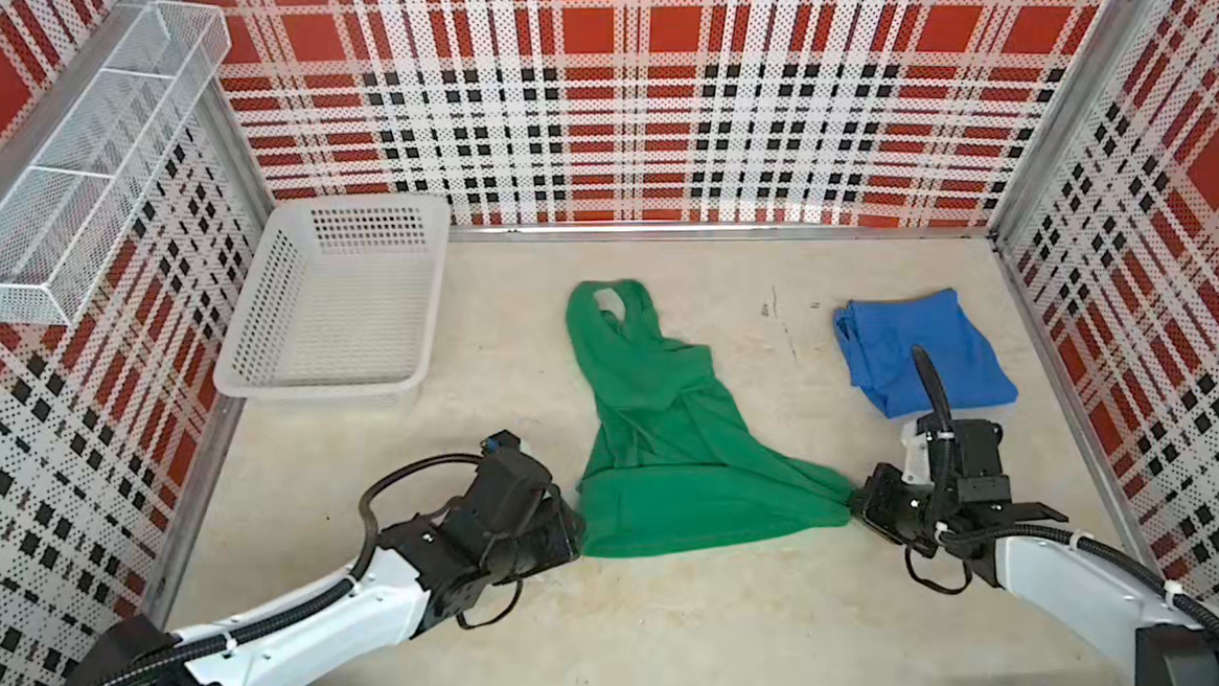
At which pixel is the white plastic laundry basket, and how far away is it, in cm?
(339, 298), 115.2 cm
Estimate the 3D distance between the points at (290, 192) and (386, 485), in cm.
64.8
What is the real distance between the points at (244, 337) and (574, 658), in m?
0.581
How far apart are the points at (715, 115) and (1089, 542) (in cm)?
74.8
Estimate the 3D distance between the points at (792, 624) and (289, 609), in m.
0.564
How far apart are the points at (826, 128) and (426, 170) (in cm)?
61.9
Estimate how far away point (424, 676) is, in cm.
82.8
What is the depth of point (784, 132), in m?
1.155
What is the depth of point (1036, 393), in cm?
103.6
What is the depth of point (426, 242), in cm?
117.7
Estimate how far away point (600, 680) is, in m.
0.821
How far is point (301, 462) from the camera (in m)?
0.982
